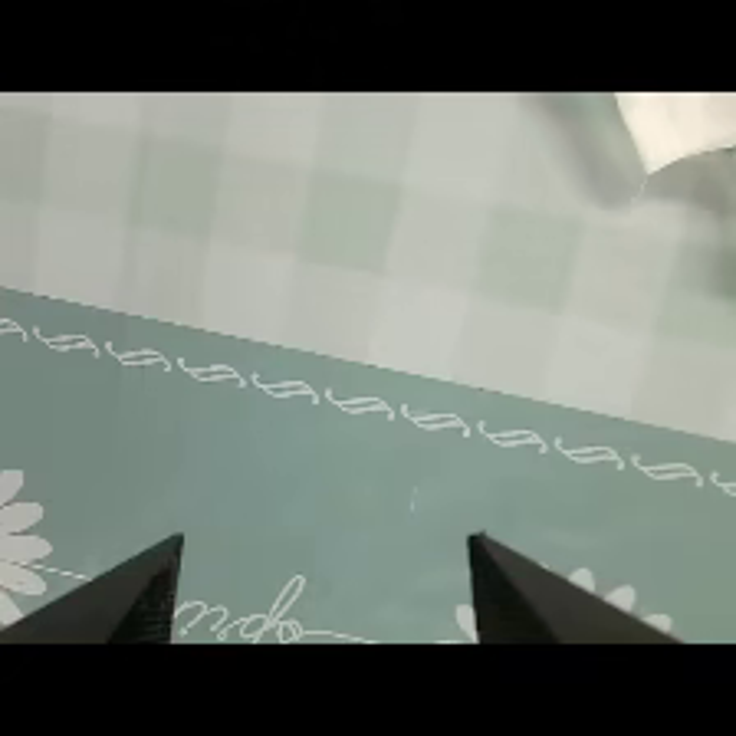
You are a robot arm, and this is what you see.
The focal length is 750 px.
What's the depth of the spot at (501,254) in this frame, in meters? 0.331
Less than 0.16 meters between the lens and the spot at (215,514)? No.
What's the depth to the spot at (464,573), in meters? 0.362
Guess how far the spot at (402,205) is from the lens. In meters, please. 0.331
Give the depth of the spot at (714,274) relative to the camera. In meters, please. 0.325
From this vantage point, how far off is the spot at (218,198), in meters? 0.337
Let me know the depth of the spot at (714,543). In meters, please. 0.349
